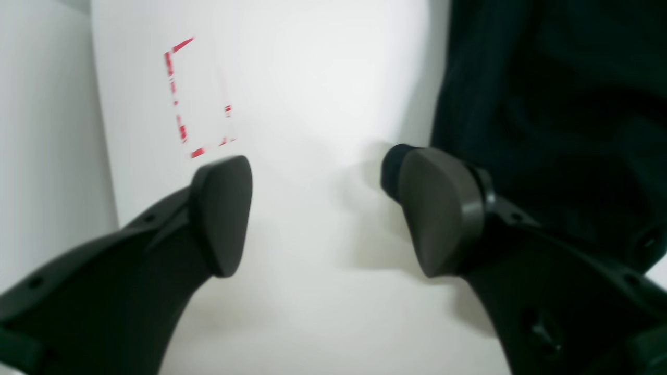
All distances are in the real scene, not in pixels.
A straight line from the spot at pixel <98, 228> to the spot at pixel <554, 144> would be 0.664 meters long.
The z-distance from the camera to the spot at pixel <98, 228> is 0.505 meters.
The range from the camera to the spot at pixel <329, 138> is 0.291 meters.
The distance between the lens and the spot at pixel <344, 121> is 0.285 meters.
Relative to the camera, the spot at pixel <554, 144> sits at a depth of 0.176 meters.
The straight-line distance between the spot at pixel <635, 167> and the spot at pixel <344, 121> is 0.216 meters.
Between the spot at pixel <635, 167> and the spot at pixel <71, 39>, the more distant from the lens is the spot at pixel <71, 39>.
